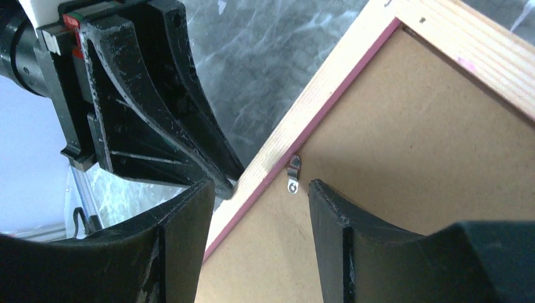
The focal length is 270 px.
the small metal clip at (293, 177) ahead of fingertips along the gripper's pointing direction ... 0.5 inches
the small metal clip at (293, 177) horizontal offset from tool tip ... 0.7 inches to the right
